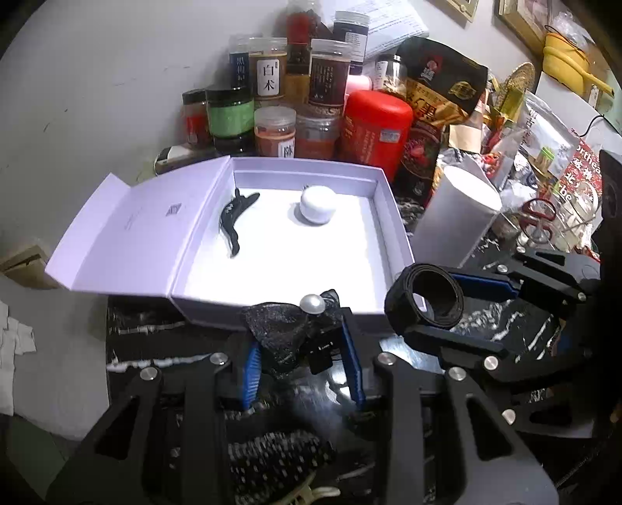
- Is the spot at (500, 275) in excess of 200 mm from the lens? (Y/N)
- N
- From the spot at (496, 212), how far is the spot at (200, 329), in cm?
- approximately 32.6 cm
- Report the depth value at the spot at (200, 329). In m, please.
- approximately 0.220 m
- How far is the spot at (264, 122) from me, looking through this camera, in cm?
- approximately 28.5 cm
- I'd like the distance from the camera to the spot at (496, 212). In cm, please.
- approximately 18.0 cm
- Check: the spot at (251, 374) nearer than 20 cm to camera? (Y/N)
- Y
